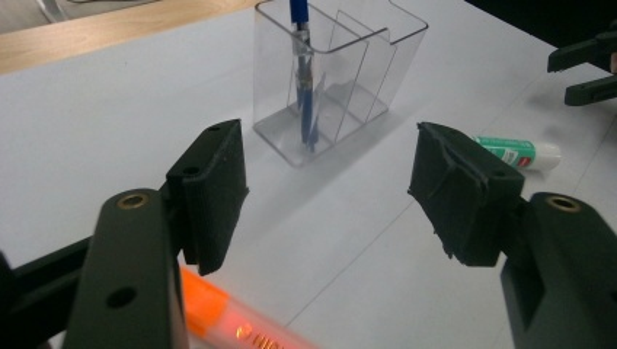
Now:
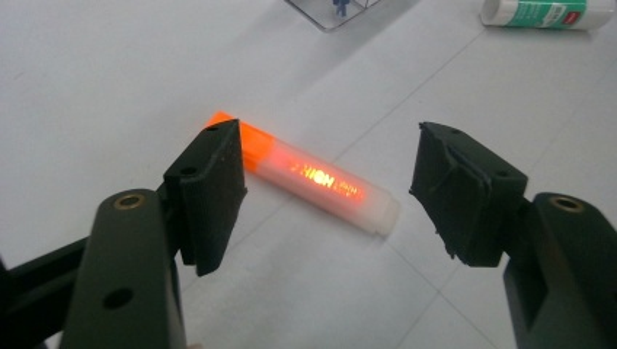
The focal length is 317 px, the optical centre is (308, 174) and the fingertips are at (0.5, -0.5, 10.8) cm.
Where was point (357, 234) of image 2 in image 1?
out of view
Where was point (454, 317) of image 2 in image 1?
out of view
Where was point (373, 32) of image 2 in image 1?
[340, 168]
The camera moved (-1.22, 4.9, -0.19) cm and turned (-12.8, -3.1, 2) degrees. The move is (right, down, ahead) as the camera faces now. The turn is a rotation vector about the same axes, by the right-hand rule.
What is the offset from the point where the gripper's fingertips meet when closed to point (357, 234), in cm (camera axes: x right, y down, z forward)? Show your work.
Match in image 1: out of view, so can't triangulate
Estimated depth ≈ 17.8 cm
Right of the camera = (x − centre x) × depth ÷ focal length = (357 − 308) × 17.8 ÷ 317 = 2.8 cm
Down from the camera = (y − centre y) × depth ÷ focal length = (234 − 174) × 17.8 ÷ 317 = 3.4 cm
Offset = (right, down, depth) − fingertips = (2.8, 3.4, 17.8) − (0.5, -0.5, 10.8) = (2.3, 3.9, 7.0) cm
Would closing now pinch that exact spot? no
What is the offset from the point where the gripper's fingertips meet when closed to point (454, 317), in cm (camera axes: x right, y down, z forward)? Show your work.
Match in image 1: out of view, so can't triangulate
Estimated depth ≈ 16.4 cm
Right of the camera = (x − centre x) × depth ÷ focal length = (454 − 308) × 16.4 ÷ 317 = 7.6 cm
Down from the camera = (y − centre y) × depth ÷ focal length = (317 − 174) × 16.4 ÷ 317 = 7.4 cm
Offset = (right, down, depth) − fingertips = (7.6, 7.4, 16.4) − (0.5, -0.5, 10.8) = (7.1, 7.9, 5.6) cm
Would closing now pinch that exact spot? no
